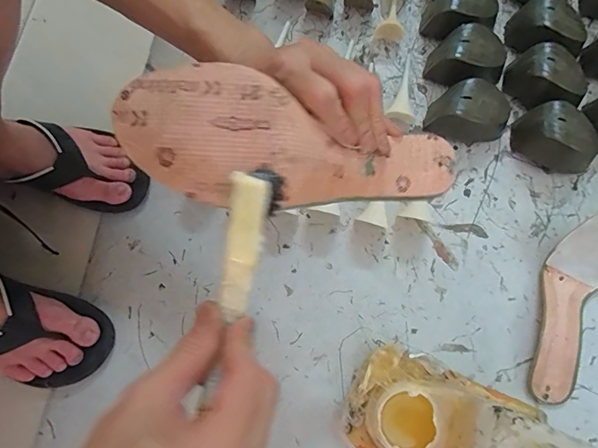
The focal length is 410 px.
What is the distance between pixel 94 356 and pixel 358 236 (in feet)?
1.169

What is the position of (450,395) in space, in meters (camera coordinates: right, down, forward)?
(0.171, 0.194, 0.458)

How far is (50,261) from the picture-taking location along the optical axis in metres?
0.543

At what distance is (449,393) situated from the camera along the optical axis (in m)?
0.459

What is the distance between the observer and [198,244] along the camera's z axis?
53.4 cm

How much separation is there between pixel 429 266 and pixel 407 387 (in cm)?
15.9

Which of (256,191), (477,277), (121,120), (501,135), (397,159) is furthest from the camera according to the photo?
(501,135)

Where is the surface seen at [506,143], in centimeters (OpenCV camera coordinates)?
(30.1, -11.7, 59.0)

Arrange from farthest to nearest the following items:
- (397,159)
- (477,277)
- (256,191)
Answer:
(477,277) → (397,159) → (256,191)

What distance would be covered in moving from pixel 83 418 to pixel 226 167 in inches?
15.98

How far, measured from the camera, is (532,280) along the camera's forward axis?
533 millimetres

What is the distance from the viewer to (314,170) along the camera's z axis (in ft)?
0.842

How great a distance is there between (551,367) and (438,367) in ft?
0.453

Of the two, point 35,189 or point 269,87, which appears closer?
point 269,87

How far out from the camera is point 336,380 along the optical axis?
0.497 metres

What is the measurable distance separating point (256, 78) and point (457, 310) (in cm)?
41.0

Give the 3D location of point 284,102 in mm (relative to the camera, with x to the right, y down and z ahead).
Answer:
(-9, -74, 247)

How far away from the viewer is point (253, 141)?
9.73 inches

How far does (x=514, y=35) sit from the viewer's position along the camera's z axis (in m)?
0.622

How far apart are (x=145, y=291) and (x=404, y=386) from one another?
335 mm

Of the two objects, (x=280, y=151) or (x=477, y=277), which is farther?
(x=477, y=277)

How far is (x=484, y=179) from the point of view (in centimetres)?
57.5

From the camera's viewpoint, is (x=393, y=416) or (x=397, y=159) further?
(x=393, y=416)
